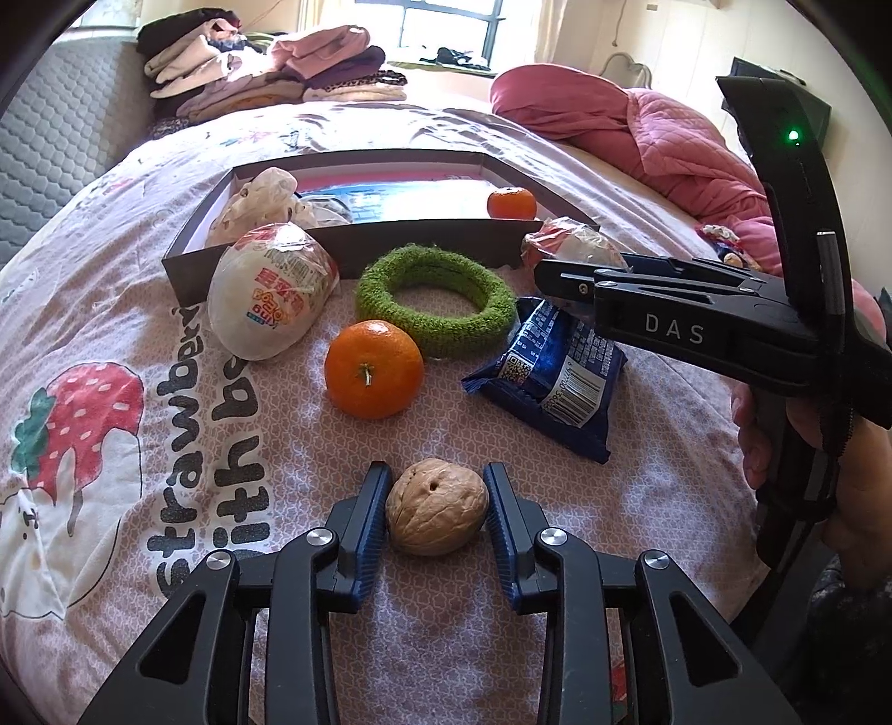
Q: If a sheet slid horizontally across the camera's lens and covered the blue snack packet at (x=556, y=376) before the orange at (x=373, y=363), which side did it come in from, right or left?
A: right
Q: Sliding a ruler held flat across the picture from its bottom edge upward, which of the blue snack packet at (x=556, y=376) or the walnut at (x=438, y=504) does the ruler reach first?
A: the walnut
